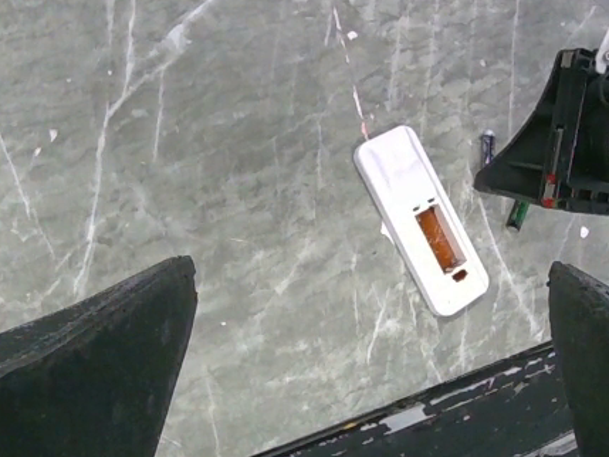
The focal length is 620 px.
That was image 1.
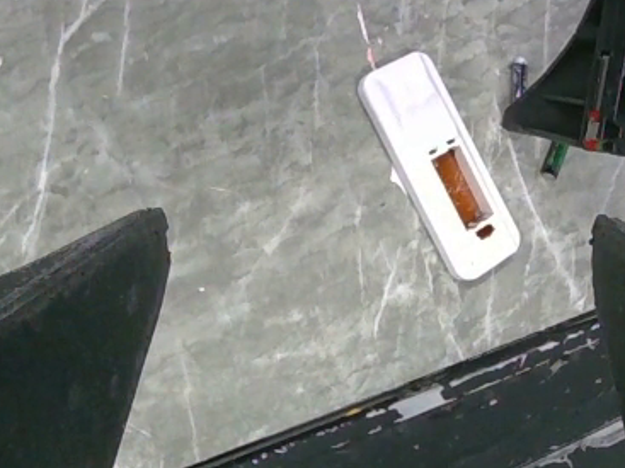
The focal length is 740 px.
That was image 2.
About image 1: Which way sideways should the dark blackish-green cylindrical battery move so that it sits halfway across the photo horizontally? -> Left
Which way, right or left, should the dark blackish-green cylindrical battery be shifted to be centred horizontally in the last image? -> Left
